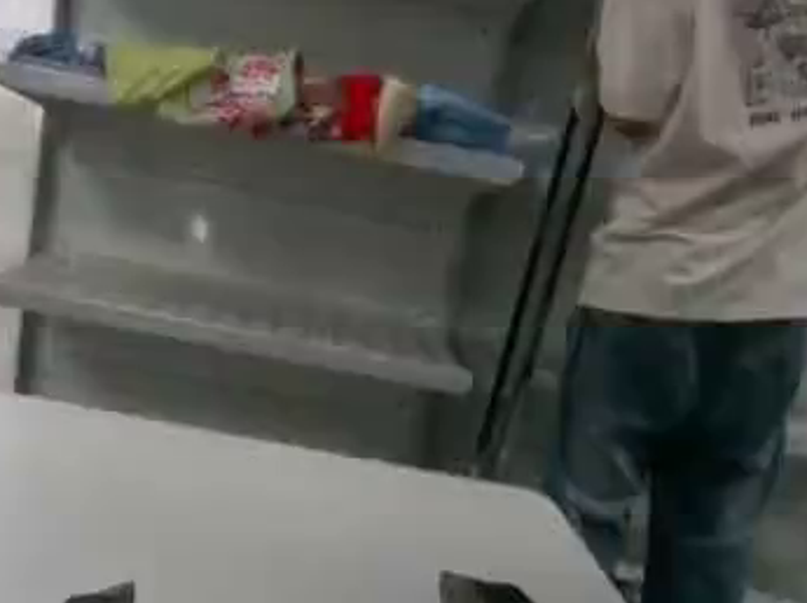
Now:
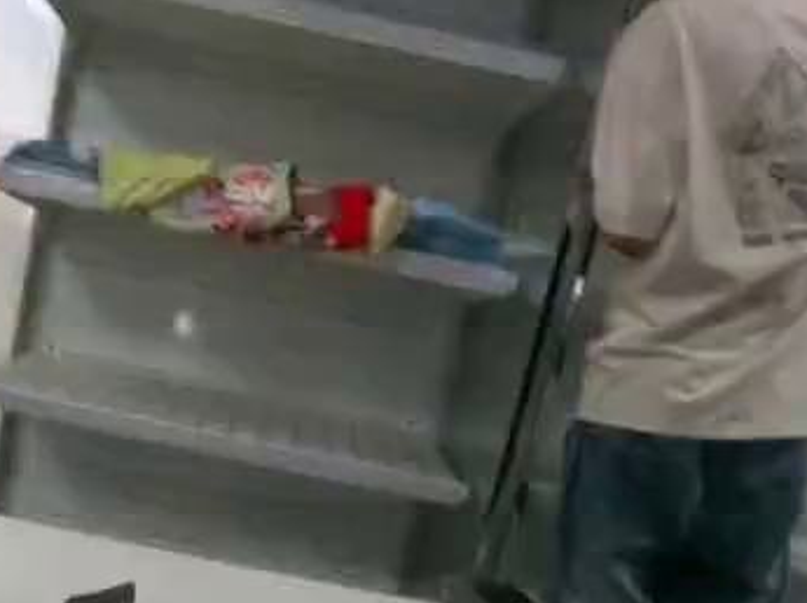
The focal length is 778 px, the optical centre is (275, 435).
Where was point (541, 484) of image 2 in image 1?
[544, 372]
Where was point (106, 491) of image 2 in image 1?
[125, 389]
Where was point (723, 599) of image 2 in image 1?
[716, 479]
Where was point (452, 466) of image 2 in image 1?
[459, 355]
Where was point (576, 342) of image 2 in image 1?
[580, 230]
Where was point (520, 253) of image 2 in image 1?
[527, 140]
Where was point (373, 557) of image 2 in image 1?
[384, 442]
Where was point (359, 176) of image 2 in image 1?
[362, 65]
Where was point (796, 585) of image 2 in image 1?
[797, 469]
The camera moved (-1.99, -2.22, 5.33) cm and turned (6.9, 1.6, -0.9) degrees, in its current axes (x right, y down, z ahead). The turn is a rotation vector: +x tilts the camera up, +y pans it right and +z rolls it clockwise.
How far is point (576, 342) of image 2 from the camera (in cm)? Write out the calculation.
Same point in image 1: (580, 230)
Lens distortion: small
Corrected for the turn = (580, 230) rotated by (-6.9, -1.6, 0.9) degrees = (551, 334)
Parallax in x = 551 - 576 = -25 px
Pixels from centre = 551 - 275 = 276 px
Depth = (focal length * move right - pixels from centre * move ahead) / parallax = (778 * (-1.99) - 276 * 5.33) / (-25) = (-1548.22 - 1471.08) / (-25) = -3019.3 / (-25) = 120.8 cm
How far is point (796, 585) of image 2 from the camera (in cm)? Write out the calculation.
Same point in image 1: (797, 469)
Lens distortion: small
Corrected for the turn = (797, 469) rotated by (-6.9, -1.6, 0.9) degrees = (771, 570)
Parallax in x = 771 - 796 = -25 px
Pixels from centre = 771 - 275 = 496 px
Depth = (focal length * move right - pixels from centre * move ahead) / parallax = (778 * (-1.99) - 496 * 5.33) / (-25) = (-1548.22 - 2643.68) / (-25) = -4191.9 / (-25) = 167.7 cm
